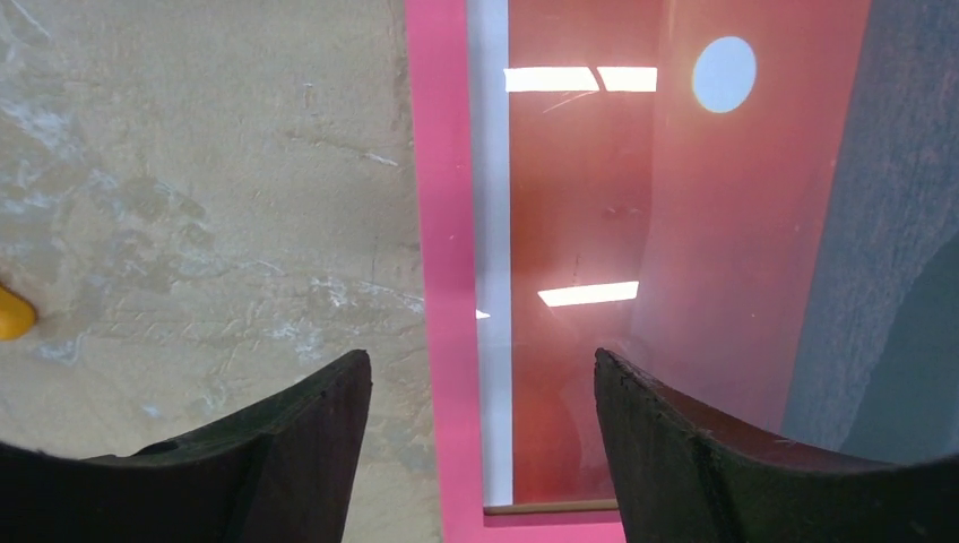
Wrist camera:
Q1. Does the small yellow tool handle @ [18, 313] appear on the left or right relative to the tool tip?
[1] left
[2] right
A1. [1]

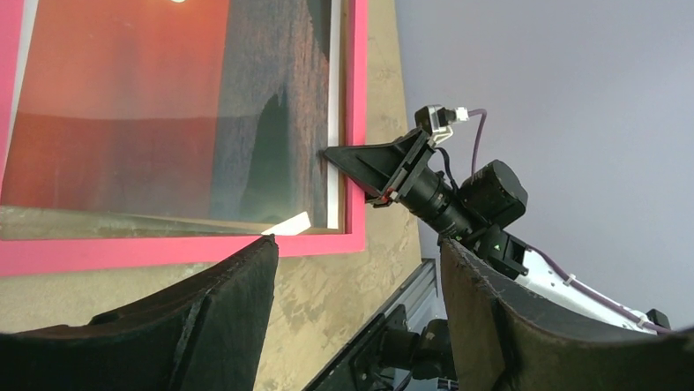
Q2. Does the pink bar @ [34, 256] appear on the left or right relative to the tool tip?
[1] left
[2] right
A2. [1]

